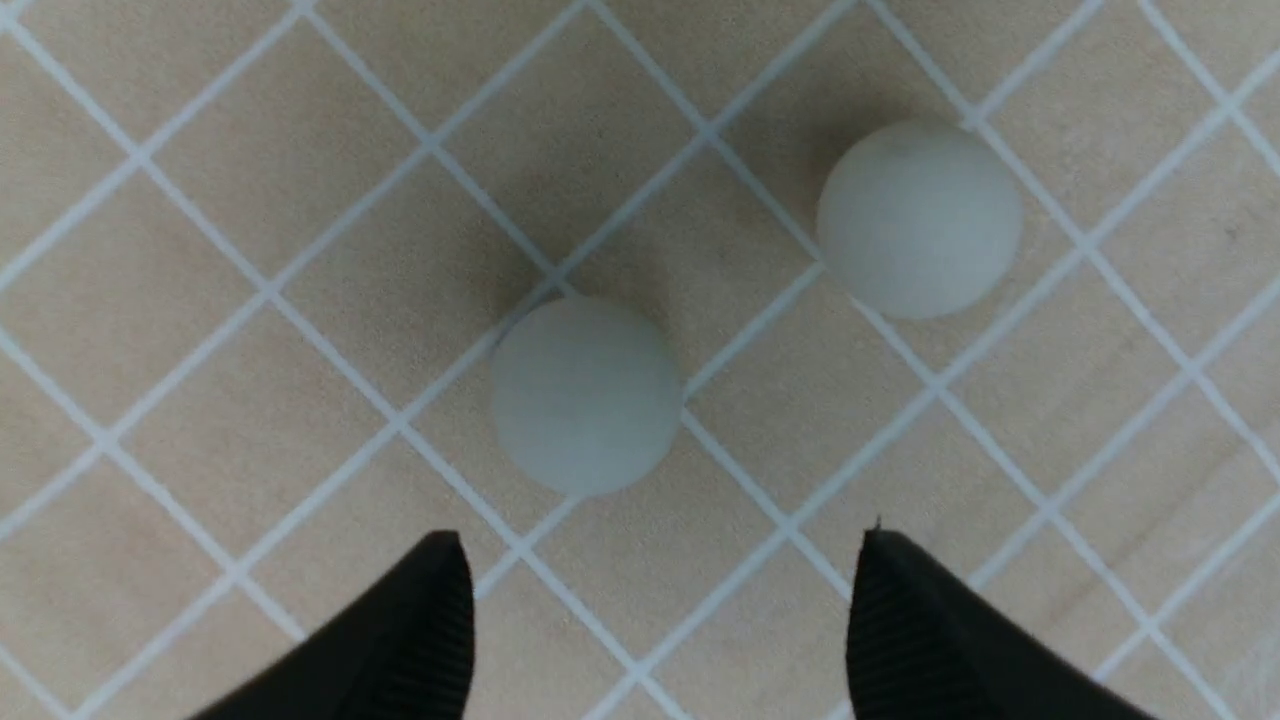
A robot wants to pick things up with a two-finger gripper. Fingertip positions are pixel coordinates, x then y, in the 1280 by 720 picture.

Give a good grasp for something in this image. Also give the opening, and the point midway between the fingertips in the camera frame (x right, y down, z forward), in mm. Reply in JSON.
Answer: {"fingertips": [[445, 419], [720, 362]], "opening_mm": 60, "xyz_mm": [-13, 4, 192]}

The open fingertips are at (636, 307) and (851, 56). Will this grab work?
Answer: No

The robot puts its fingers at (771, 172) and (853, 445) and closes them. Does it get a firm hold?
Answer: No

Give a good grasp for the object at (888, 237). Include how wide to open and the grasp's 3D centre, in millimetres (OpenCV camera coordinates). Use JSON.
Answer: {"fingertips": [[843, 92], [933, 364]], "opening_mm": 62, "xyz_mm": [53, -31, 196]}

